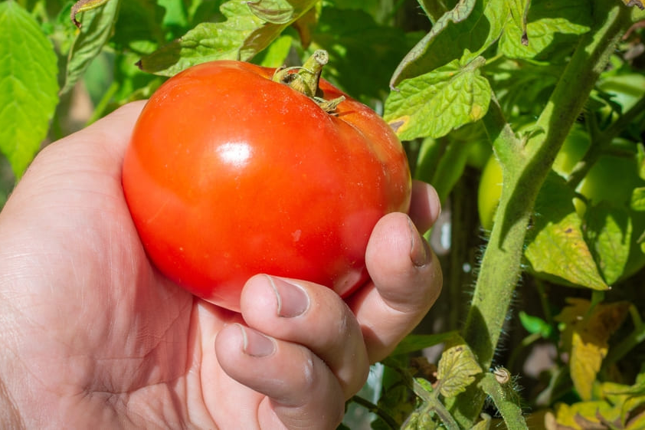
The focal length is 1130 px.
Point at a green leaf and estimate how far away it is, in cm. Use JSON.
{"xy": [11, 79], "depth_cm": 46.0}
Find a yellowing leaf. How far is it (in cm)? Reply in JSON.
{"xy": [266, 5], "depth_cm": 34.4}
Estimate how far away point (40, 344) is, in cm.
37.1
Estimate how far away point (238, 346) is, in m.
0.343
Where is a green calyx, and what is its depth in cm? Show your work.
Pixel: (309, 80)
Edge pixels: (293, 66), (338, 106)
Size in pixels = √((338 - 293)² + (106 - 66)²) = 60 px
Real size ≈ 2.0 cm
Distance from the camera = focal length · real size / size in pixels = 1130 · 2.0 / 60 = 37.7 cm
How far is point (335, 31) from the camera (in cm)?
46.5
